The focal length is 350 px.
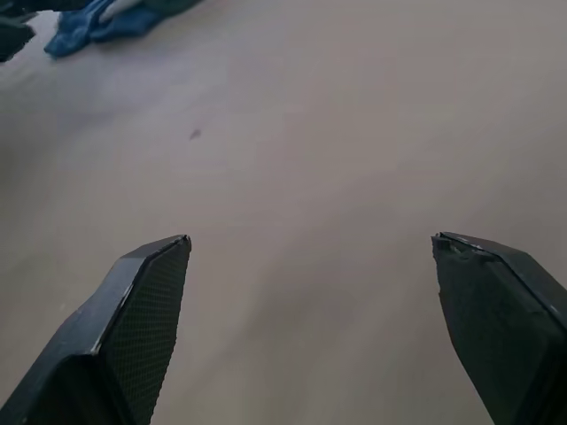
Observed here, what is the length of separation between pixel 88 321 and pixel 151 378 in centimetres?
1.9

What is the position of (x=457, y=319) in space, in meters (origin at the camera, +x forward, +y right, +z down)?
(0.083, 0.043, 0.025)

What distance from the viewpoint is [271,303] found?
5.14 inches

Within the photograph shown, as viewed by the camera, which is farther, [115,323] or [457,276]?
[457,276]

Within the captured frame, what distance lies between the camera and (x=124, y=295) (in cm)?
6.4

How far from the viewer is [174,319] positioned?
0.086 metres

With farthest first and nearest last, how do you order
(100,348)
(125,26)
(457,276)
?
(125,26), (457,276), (100,348)

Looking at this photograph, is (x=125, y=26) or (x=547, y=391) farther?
(x=125, y=26)

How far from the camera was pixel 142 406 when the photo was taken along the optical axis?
0.214ft

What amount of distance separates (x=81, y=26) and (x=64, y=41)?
0.095 ft

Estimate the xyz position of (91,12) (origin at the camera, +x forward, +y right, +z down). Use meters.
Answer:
(0.372, -0.201, -0.216)

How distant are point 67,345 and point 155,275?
0.022 m

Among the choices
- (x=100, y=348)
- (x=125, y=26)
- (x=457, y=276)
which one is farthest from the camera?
(x=125, y=26)

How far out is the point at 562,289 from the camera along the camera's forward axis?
6.2cm

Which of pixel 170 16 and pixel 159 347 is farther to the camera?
pixel 170 16

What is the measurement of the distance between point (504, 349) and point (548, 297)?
0.043ft

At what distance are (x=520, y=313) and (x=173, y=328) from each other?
7.3 cm

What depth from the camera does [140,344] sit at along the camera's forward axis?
6.6 cm

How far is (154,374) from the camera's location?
72 millimetres

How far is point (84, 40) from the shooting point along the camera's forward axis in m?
0.381

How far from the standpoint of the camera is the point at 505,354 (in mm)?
65

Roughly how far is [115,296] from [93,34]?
407mm

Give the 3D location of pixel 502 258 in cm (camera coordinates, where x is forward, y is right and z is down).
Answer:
(7.0, 4.5, 0.9)
